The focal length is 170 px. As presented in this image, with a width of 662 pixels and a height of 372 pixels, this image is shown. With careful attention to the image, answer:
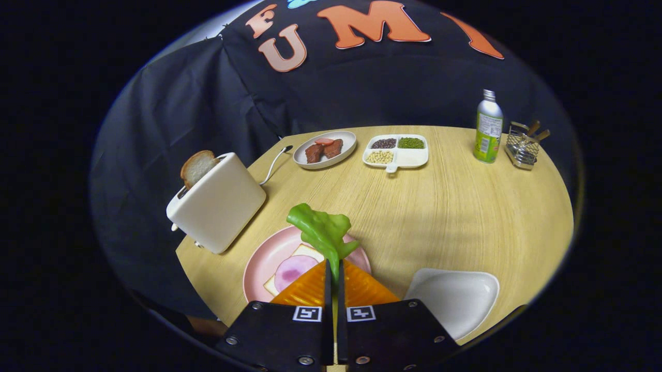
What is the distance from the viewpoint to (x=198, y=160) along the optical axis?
0.25 meters

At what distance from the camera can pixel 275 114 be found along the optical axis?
2.965 feet

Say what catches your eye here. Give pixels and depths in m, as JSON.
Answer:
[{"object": "ham-topped bread slice", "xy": [292, 268], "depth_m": 0.201}, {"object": "floppy green plastic lettuce leaf", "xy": [323, 232], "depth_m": 0.145}, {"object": "pink plate", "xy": [258, 268], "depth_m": 0.232}]

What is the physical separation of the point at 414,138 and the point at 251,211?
0.46 m

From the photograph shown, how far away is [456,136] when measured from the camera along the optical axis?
0.37 m

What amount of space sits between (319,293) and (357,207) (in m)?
0.23

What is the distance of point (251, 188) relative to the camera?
1.171ft

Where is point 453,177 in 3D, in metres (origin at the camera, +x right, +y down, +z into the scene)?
(0.230, -0.033, 0.273)

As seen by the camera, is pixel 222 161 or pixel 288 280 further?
pixel 222 161

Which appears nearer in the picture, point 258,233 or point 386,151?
point 258,233

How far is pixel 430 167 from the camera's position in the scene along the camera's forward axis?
31.6cm

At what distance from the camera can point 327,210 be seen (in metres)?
0.33

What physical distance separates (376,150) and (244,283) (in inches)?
16.61

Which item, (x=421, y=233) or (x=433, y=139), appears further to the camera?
(x=433, y=139)

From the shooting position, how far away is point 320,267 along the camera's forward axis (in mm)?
125

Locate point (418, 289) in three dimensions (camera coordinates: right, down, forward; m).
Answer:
(0.099, 0.133, 0.154)

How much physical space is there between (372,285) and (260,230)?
308 millimetres

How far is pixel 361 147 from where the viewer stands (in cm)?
46.2
